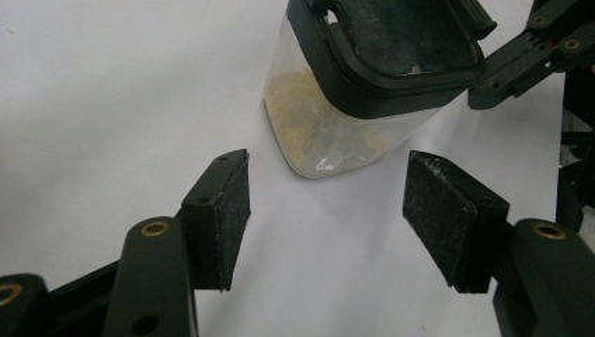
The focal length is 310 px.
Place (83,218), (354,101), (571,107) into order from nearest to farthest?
(354,101) < (83,218) < (571,107)

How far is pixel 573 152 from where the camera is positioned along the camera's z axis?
4.287 ft

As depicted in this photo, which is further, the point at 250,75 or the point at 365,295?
the point at 250,75

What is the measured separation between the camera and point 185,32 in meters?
0.20

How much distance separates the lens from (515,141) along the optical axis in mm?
251

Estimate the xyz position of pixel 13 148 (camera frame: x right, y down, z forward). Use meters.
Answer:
(-0.136, -0.010, 0.145)

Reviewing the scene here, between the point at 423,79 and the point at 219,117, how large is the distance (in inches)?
4.58

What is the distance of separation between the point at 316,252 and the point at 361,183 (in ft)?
0.18

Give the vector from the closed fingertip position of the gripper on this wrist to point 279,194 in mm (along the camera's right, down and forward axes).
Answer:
(-20, 13, 61)

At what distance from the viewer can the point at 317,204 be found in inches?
6.96

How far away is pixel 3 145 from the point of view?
0.473 feet

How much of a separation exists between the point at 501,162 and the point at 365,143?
143mm

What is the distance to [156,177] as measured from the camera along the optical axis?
0.518ft

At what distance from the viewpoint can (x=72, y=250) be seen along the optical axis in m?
0.13

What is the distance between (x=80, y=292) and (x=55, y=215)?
0.329 ft

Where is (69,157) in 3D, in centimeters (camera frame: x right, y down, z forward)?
(-11.3, -0.5, 15.0)

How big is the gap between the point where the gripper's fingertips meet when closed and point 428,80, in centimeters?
5.4

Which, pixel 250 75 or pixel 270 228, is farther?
pixel 250 75

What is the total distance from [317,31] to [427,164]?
2.69 inches

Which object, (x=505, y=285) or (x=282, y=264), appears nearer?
(x=505, y=285)

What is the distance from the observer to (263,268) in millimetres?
153

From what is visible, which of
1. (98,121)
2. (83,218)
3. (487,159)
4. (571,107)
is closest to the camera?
(83,218)

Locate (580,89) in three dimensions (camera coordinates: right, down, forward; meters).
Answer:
(1.087, -0.305, 1.163)

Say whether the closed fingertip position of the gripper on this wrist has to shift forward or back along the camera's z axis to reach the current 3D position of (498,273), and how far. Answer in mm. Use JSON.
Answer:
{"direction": "back", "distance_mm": 39}

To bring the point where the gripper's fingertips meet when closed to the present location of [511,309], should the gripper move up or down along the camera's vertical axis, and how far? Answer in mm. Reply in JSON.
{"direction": "down", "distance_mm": 29}

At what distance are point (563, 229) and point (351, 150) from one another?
10.4cm

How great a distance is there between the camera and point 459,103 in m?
0.25
